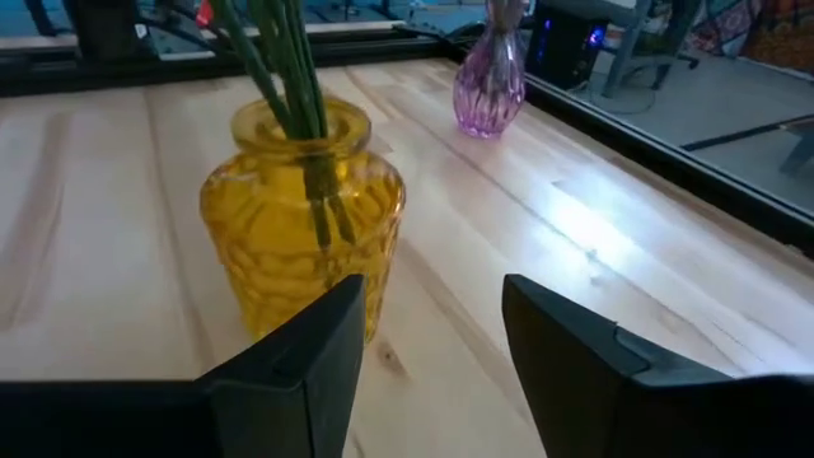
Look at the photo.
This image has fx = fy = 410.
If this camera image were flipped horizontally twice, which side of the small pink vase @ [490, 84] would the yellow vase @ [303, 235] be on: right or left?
left
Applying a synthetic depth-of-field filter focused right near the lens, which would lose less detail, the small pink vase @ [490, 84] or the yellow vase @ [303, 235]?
the yellow vase
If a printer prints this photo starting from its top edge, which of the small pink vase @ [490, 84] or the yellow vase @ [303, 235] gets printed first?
the small pink vase
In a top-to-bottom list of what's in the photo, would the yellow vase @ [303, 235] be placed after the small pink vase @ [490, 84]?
yes
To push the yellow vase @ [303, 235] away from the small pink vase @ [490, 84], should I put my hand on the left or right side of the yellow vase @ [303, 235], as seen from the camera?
right
